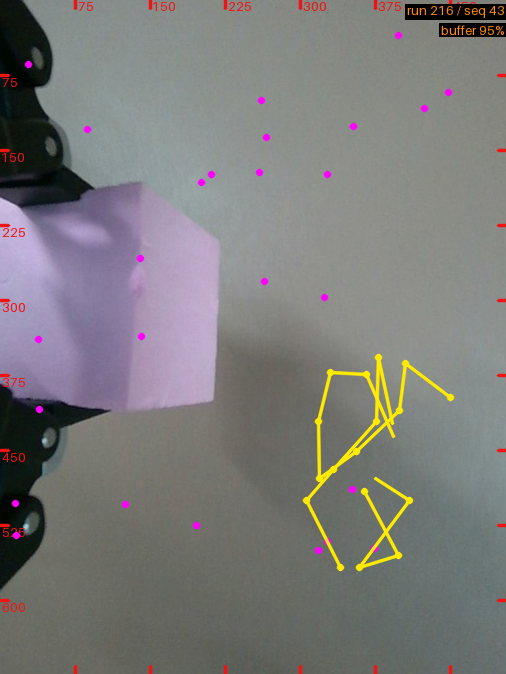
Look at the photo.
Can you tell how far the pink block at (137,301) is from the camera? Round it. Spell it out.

twelve centimetres

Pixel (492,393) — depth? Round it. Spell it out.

twenty-five centimetres

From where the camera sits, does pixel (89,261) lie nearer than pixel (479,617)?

yep

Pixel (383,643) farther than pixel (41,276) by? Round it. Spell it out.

thirteen centimetres

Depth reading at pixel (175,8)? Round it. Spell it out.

twenty-nine centimetres

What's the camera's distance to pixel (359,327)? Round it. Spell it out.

twenty-six centimetres

